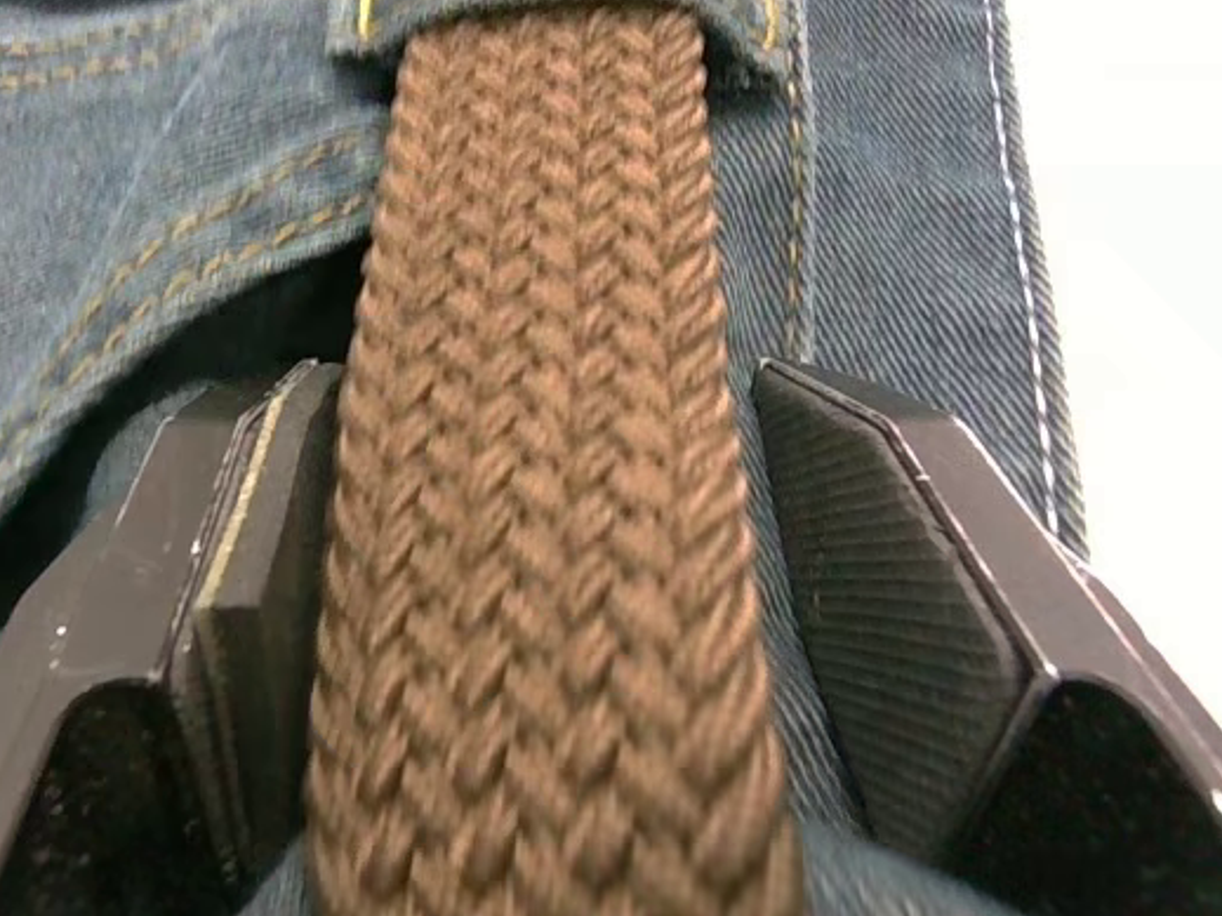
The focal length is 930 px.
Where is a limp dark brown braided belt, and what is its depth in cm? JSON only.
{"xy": [545, 740], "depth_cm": 5.6}
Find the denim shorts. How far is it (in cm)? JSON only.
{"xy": [64, 142], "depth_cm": 11.0}
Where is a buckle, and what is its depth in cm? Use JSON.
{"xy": [1027, 752], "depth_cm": 5.6}
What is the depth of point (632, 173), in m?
0.081
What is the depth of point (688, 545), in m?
0.063
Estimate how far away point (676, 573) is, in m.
0.061
